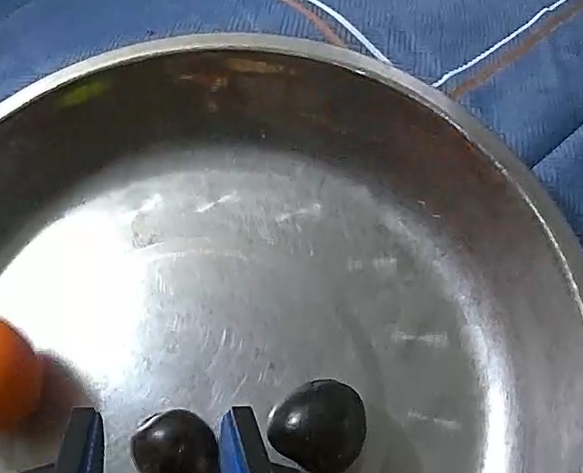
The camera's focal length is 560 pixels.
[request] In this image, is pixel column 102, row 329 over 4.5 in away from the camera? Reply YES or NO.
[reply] YES
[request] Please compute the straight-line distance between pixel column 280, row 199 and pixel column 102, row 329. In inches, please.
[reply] 2.8
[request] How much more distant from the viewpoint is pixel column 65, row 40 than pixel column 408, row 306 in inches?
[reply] 2.2
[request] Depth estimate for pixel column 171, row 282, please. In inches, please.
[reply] 6.7
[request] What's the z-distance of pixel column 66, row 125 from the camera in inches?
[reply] 6.8
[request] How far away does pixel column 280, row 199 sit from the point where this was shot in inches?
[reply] 7.1
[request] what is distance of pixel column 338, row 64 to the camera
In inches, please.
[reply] 6.5
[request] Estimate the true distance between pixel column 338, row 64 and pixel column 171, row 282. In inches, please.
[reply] 3.4
